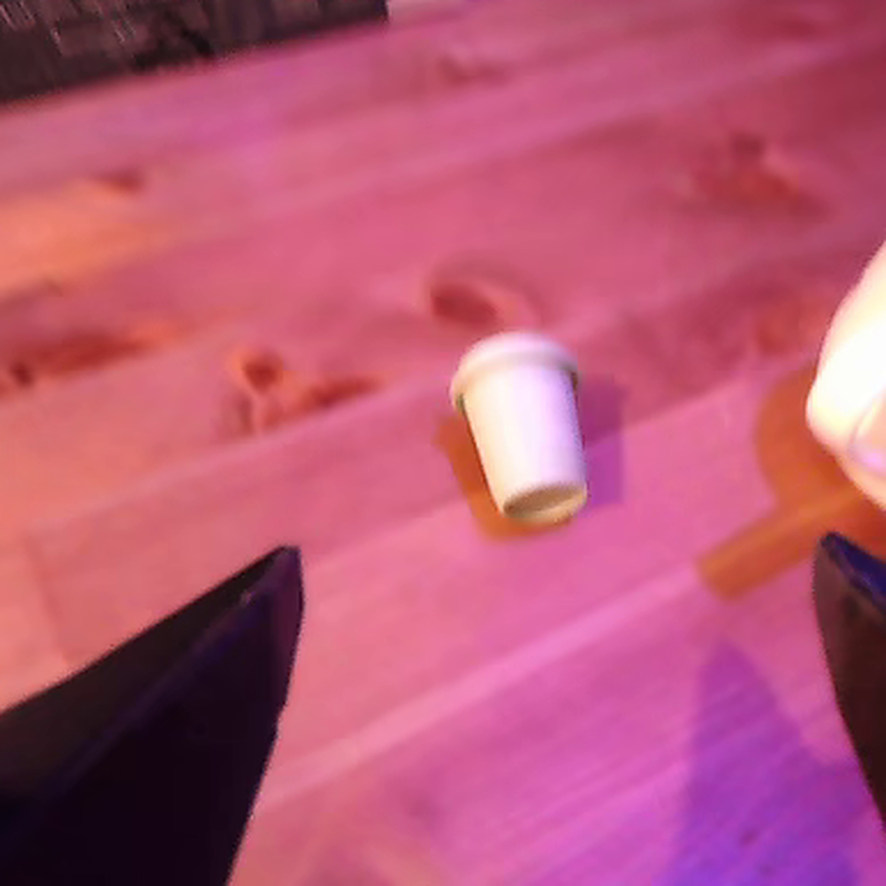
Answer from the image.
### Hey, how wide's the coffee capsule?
Roughly 3 centimeters.

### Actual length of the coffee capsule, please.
Roughly 5 centimeters.

